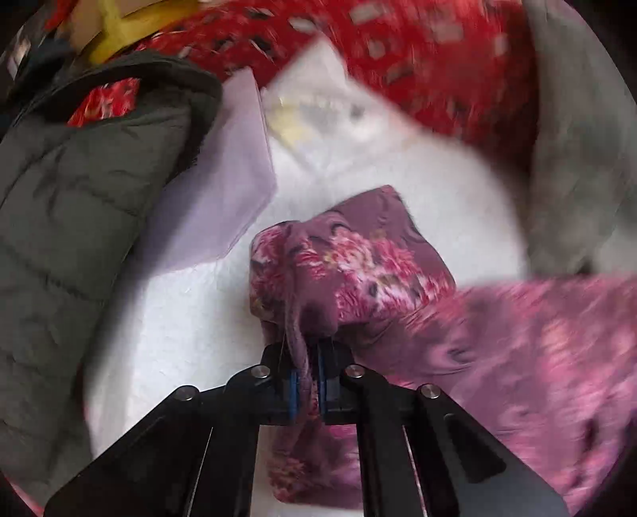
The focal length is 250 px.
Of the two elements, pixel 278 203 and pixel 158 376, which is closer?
pixel 158 376

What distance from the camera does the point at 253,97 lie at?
237 millimetres

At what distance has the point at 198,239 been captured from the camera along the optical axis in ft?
0.647

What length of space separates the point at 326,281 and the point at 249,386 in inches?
1.91

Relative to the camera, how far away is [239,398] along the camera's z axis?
0.207ft

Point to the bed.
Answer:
(191,318)

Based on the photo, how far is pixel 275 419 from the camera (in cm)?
6.5

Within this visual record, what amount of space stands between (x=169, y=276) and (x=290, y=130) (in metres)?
0.190

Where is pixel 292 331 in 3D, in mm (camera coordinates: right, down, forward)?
(-8, 25, 88)

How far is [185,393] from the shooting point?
6.2cm

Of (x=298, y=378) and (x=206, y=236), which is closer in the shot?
(x=298, y=378)

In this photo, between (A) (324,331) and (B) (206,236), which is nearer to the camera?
(A) (324,331)

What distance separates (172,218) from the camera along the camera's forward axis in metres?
0.211

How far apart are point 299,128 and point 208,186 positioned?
4.48 inches

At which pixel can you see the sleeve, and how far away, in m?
[342, 262], 0.103 m

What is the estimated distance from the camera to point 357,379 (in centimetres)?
7.3

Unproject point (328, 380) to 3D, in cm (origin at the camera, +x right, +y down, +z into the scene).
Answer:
(0.5, 4.0, 7.7)

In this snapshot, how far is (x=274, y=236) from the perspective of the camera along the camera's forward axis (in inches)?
4.21

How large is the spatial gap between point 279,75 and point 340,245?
0.258 m
